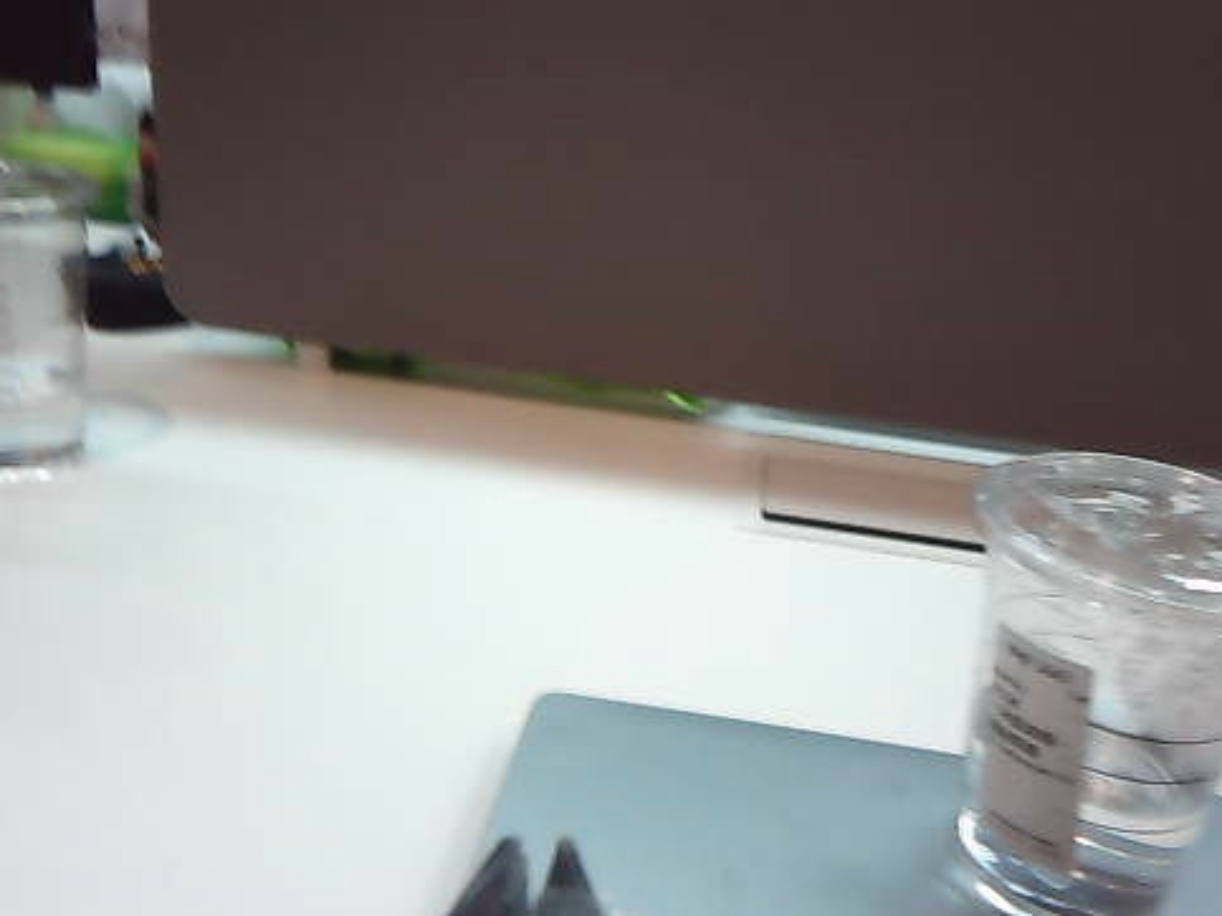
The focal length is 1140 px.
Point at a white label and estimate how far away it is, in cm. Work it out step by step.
Position in the image: (1036, 724)
Opposite edges: (982, 742), (1083, 752)
Apparent size = sqrt((1083 - 982)**2 + (752 - 742)**2) = 101 px
Actual size ~ 3.1 cm
Distance = focal length * actual size / apparent size = 1140 * 3.1 / 101 = 35.0 cm
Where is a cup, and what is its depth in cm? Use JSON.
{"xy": [1147, 588], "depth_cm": 29.9}
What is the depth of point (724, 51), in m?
0.68
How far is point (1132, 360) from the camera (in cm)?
71.7
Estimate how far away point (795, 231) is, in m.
0.72
